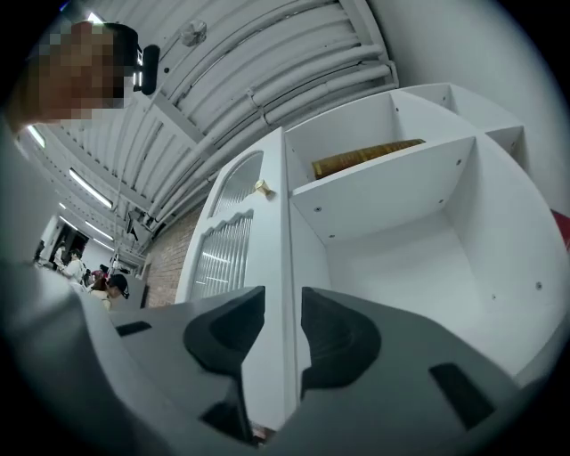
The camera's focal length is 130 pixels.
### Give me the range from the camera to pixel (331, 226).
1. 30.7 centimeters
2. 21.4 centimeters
1

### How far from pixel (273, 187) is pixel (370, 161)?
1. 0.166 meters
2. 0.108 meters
1

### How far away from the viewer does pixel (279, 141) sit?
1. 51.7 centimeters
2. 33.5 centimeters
2

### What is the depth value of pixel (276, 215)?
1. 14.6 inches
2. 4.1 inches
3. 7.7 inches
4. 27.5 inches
3

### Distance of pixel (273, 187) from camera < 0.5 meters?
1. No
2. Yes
2

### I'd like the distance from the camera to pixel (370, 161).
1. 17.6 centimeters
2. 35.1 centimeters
1

